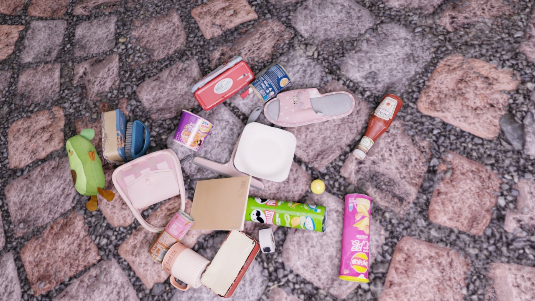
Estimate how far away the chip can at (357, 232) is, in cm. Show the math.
Opposite edges: (356, 193), (353, 281)
Real size across the line of sight: about 22.2 cm
Apparent size = sqrt((356 - 353)^2 + (281 - 193)^2) = 88 px
Focal length: about 380 px
Depth = focal length * real size / apparent size = 380 * 22.2 / 88 = 95.9 cm
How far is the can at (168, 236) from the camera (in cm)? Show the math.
Opposite edges: (187, 213), (153, 259)
Real size across the line of sight: about 16.1 cm
Apparent size = sqrt((187 - 153)^2 + (259 - 213)^2) = 57 px
Depth = focal length * real size / apparent size = 380 * 16.1 / 57 = 107.3 cm
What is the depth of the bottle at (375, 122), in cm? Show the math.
Opposite edges: (396, 95), (356, 158)
Real size across the line of sight: about 20.8 cm
Apparent size = sqrt((396 - 356)^2 + (158 - 95)^2) = 75 px
Depth = focal length * real size / apparent size = 380 * 20.8 / 75 = 105.4 cm
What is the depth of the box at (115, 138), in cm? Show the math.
Opposite edges: (113, 110), (114, 161)
Real size across the line of sight: about 16.5 cm
Apparent size = sqrt((114 - 113)^2 + (161 - 110)^2) = 51 px
Depth = focal length * real size / apparent size = 380 * 16.5 / 51 = 122.9 cm
